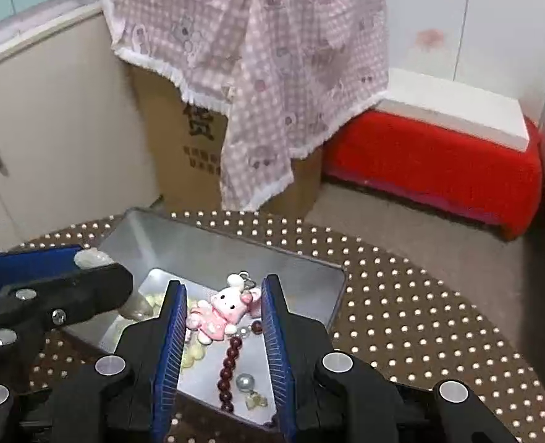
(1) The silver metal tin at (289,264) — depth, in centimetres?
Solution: Somewhere near 21.0 centimetres.
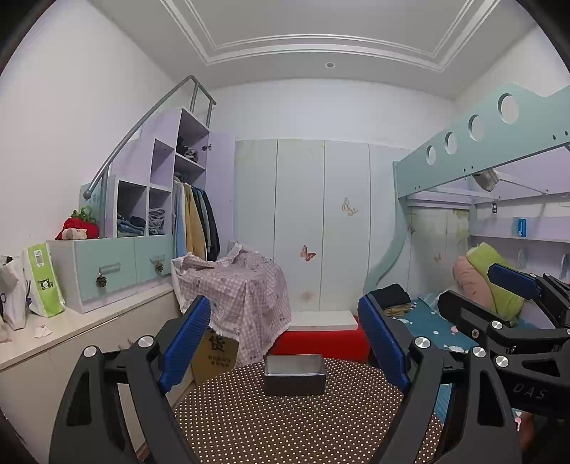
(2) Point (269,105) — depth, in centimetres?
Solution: Somewhere near 181.8 centimetres.
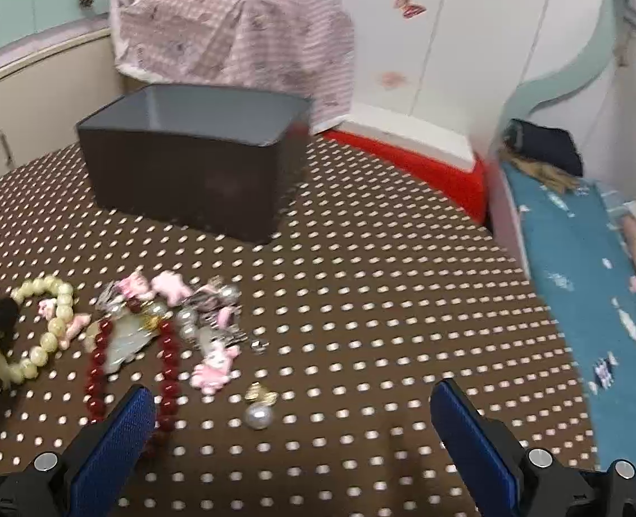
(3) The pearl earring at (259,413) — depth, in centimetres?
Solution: Somewhere near 13.1 centimetres.
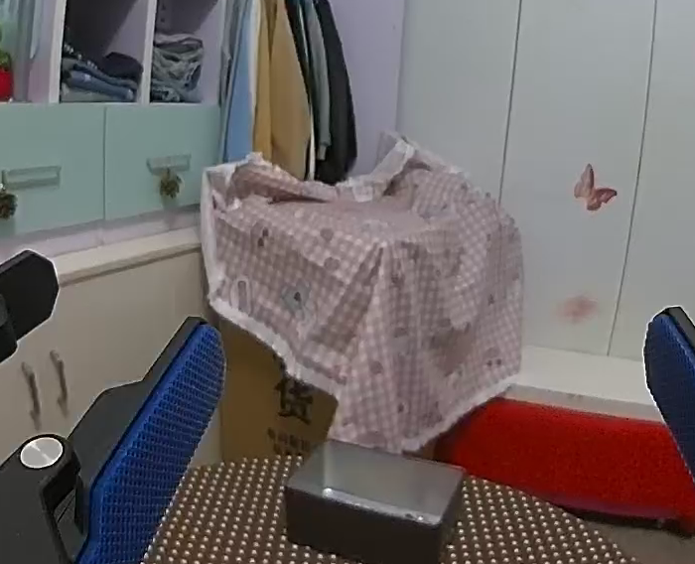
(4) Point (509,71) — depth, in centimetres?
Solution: Somewhere near 168.3 centimetres.
